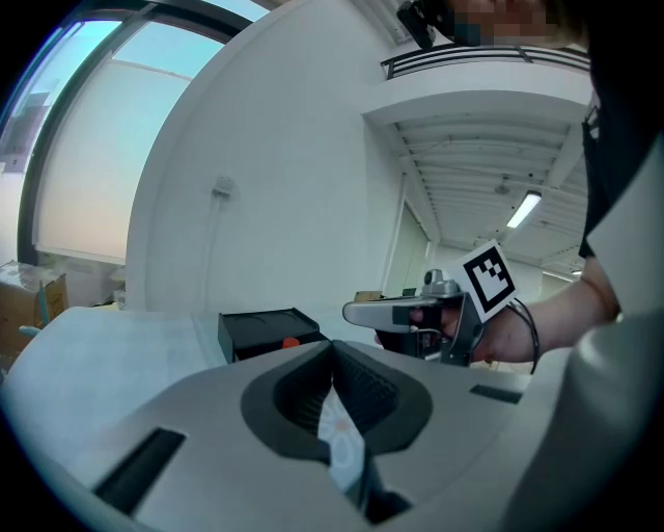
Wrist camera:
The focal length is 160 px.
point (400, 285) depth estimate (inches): 125
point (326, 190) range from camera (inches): 41
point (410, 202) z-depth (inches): 99
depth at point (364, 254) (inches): 61
